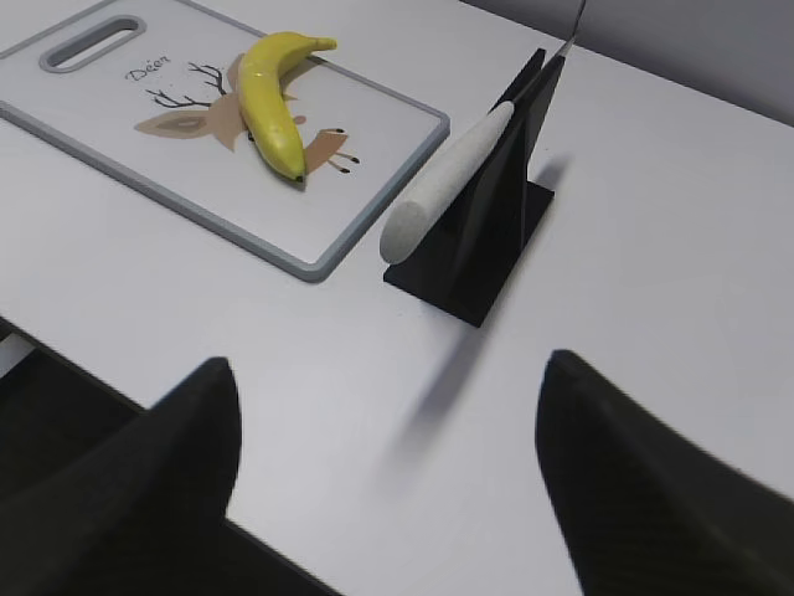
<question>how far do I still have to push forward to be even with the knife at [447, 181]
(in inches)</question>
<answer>7.1 in</answer>
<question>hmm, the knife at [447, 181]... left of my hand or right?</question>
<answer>right</answer>
